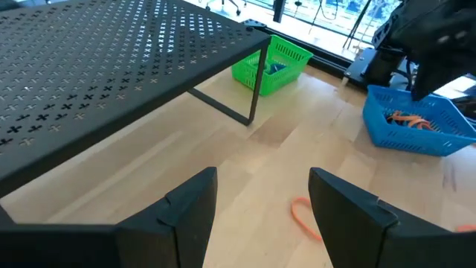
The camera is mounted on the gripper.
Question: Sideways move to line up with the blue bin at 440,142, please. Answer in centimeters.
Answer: It comes to 31 centimeters right.

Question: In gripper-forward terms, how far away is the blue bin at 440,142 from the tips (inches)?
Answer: Still 10 inches.

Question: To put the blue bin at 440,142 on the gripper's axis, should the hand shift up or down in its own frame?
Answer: It's down.

